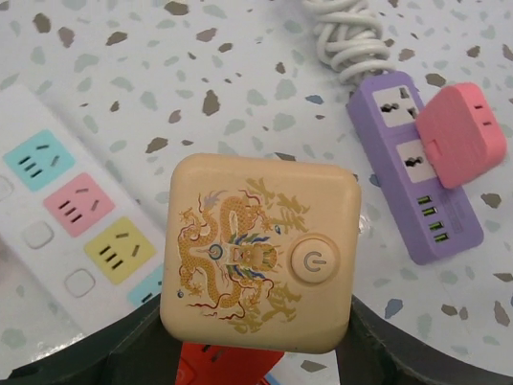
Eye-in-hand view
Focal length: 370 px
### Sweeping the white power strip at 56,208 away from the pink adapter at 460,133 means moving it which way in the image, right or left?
left

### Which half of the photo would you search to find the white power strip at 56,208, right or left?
left

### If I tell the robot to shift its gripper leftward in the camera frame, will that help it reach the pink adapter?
no

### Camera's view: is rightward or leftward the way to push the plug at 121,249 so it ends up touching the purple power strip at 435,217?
rightward

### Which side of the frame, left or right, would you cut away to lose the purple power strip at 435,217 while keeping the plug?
right

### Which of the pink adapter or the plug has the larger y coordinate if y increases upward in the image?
the pink adapter

